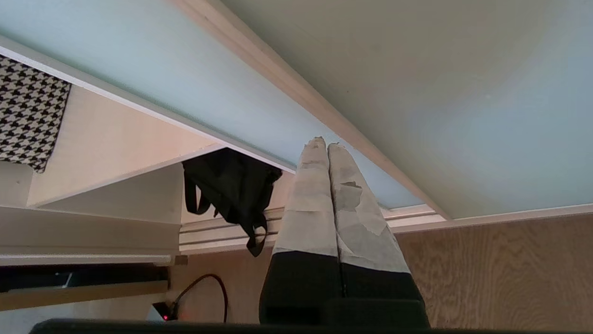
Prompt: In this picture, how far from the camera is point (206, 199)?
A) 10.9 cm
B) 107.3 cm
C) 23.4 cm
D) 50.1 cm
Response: B)

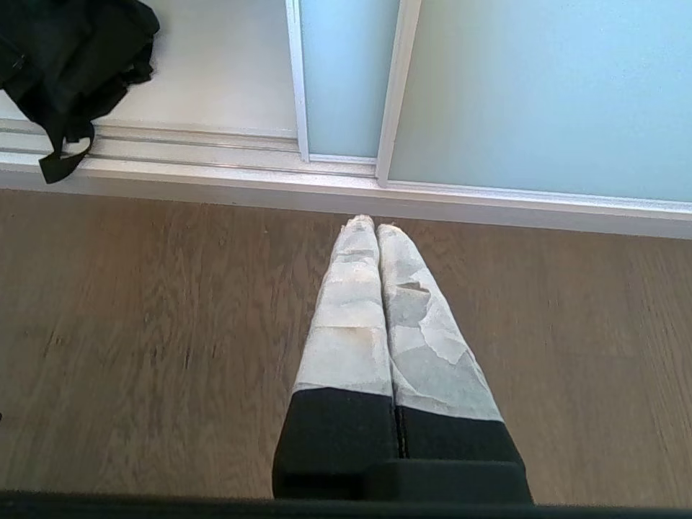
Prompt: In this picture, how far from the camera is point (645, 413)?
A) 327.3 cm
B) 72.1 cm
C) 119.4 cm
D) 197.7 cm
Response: B)

